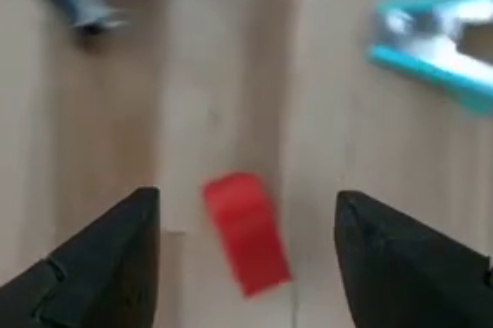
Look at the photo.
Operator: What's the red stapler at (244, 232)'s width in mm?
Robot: about 19 mm
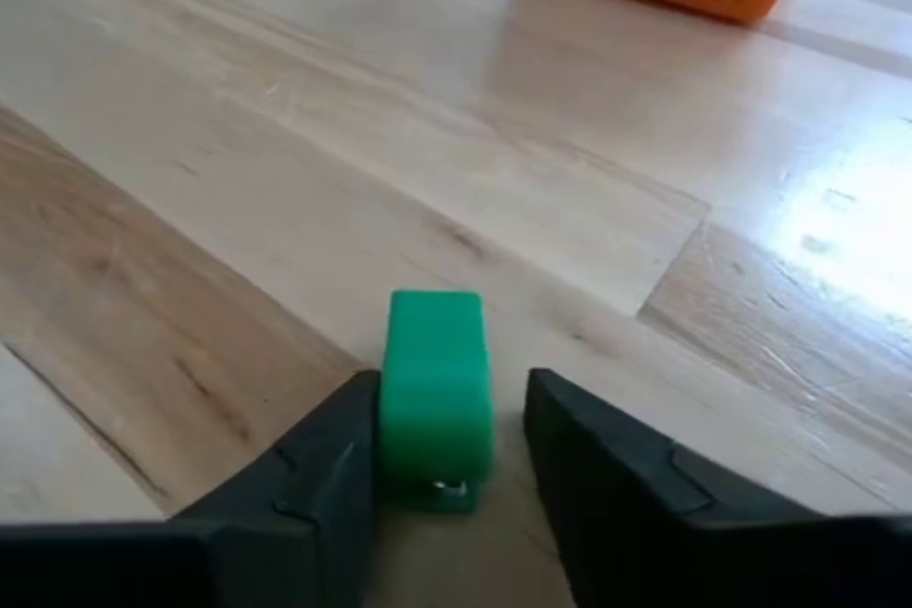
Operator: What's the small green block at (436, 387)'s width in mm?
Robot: about 17 mm
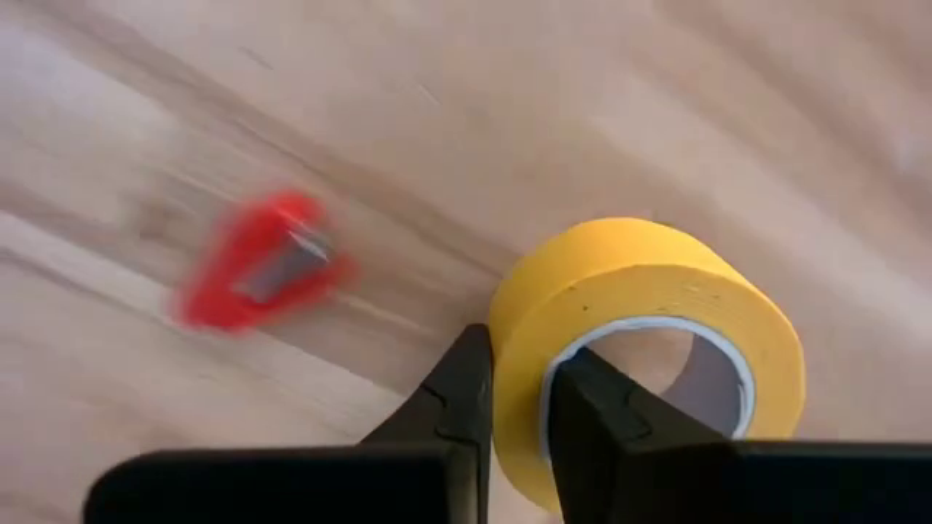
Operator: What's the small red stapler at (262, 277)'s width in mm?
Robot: about 28 mm
